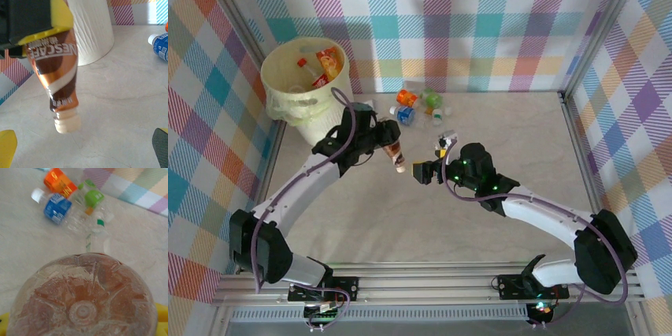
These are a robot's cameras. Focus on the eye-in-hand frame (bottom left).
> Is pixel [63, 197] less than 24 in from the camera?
Yep.
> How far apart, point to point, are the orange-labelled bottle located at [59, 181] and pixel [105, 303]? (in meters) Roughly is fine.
Approximately 0.36 m.
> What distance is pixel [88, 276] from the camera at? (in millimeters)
The camera is 67 mm from pixel [88, 276].
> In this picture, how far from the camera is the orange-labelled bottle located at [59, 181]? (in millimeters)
354 mm from the camera.
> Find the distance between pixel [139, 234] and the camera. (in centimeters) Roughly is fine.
The depth is 52 cm.
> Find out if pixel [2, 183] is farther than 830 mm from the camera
Nope.
